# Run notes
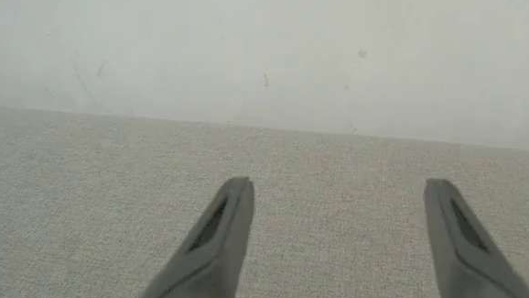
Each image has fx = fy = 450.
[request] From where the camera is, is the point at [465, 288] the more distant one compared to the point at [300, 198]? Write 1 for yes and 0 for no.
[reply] 0
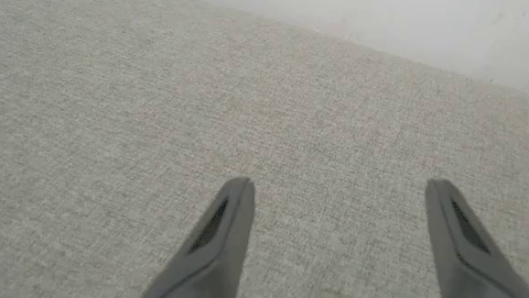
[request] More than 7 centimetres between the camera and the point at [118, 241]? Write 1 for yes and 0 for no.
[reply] 1
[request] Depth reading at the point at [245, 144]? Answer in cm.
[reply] 19.3
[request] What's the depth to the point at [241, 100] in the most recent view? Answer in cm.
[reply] 22.0
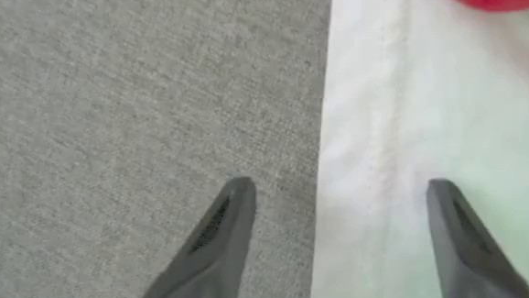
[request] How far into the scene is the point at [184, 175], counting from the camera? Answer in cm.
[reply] 12.7
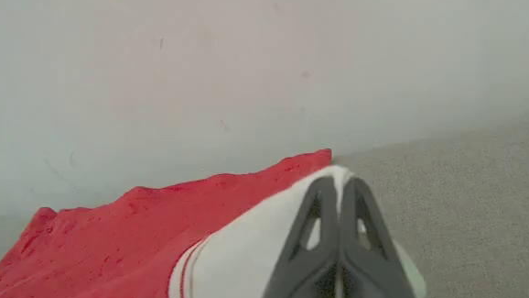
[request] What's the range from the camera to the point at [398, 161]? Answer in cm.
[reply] 43.4
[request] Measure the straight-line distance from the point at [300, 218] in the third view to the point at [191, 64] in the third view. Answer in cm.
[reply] 4.9
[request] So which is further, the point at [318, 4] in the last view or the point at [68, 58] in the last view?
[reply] point at [68, 58] in the last view
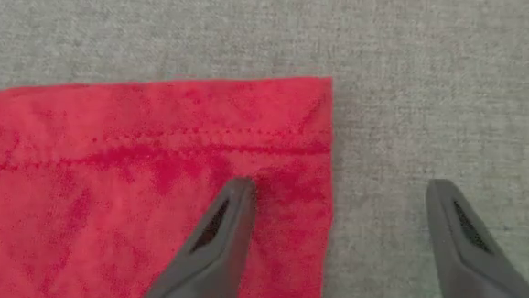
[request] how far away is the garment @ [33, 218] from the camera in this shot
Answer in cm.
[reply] 12.1
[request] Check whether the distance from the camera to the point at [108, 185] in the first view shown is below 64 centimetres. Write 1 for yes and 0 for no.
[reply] 1
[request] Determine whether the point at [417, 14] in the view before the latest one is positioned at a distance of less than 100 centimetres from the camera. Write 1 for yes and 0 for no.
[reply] 1
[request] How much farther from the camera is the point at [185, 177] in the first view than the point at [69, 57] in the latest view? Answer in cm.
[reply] 25.0
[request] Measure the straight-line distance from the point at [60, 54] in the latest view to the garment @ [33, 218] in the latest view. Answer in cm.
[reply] 5.1
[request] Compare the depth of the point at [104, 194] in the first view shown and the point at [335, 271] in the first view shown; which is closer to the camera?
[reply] point at [335, 271] in the first view shown
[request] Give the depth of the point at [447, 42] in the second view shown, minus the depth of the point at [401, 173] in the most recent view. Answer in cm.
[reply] 28.0
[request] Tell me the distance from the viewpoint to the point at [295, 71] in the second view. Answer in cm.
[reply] 25.0
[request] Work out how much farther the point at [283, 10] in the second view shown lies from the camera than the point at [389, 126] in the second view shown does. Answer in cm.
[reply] 24.9
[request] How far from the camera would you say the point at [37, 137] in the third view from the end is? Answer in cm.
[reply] 13.9
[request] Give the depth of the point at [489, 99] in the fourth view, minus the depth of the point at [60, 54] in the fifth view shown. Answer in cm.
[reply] 39.5
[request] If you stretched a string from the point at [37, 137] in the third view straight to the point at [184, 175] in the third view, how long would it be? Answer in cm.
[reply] 4.5
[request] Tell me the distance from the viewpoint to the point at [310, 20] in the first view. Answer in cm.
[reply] 54.2
